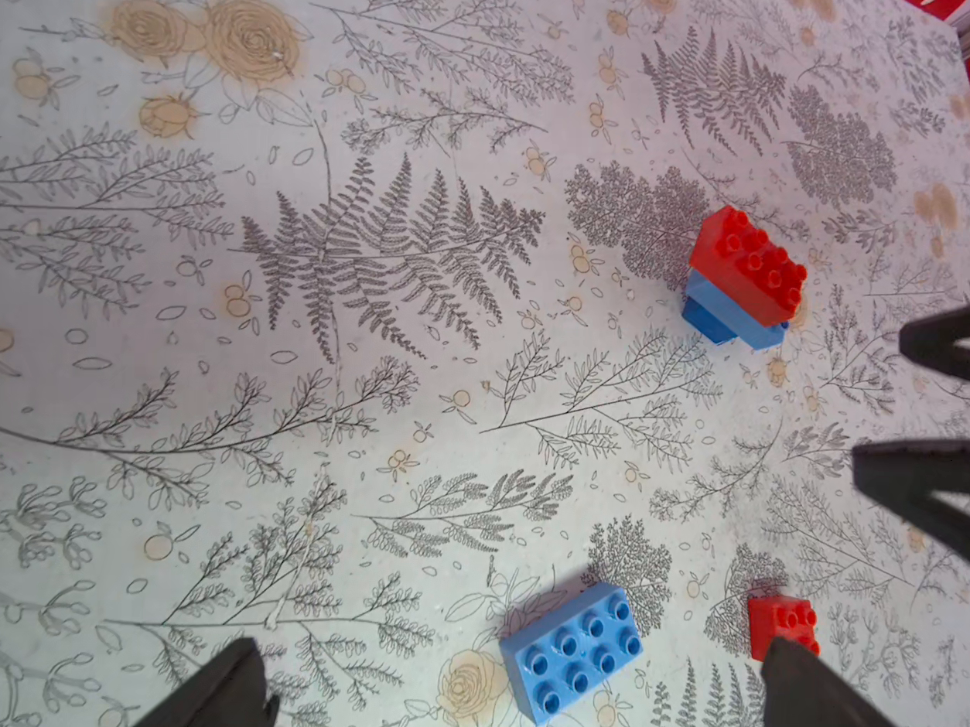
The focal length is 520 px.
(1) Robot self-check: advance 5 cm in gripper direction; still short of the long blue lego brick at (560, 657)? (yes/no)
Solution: Yes
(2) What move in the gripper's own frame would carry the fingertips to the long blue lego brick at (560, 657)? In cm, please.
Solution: Right 1.7 cm, down 12.9 cm and forward 9.1 cm
